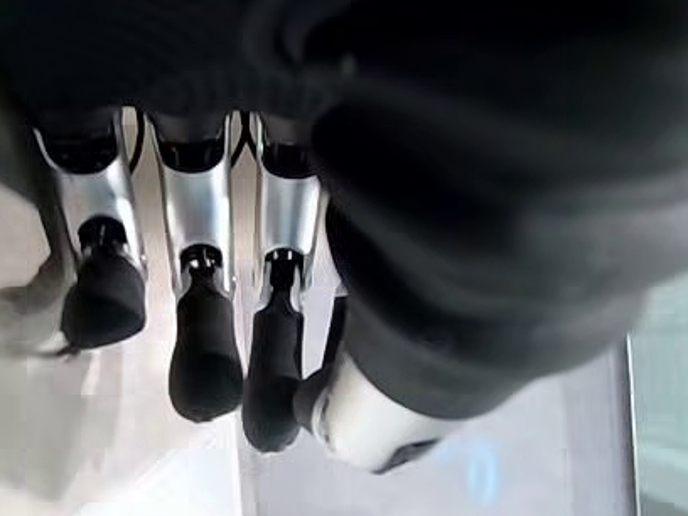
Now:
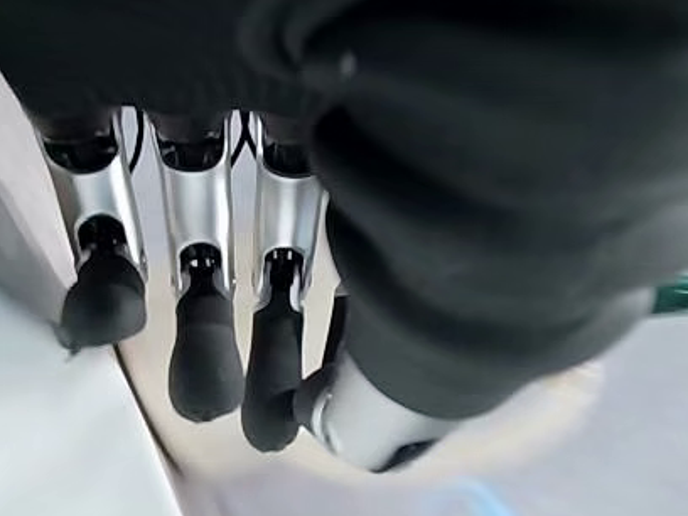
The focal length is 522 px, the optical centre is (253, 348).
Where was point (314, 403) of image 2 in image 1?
on the gripper
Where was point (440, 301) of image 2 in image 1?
on the gripper
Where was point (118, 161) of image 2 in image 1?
on the gripper
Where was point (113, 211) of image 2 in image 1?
on the gripper
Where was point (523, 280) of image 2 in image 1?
on the gripper
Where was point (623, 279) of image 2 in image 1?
on the gripper
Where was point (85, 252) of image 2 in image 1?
on the gripper
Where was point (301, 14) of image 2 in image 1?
on the gripper
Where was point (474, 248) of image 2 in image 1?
on the gripper
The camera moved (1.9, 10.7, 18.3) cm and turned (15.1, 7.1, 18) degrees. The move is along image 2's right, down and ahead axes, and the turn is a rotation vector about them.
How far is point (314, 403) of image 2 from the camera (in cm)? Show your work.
Same point in image 1: it moves with the camera, so can't triangulate
Estimated depth ≈ 10.8 cm
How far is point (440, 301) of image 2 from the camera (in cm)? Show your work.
Same point in image 1: it moves with the camera, so can't triangulate
Estimated depth ≈ 6.7 cm
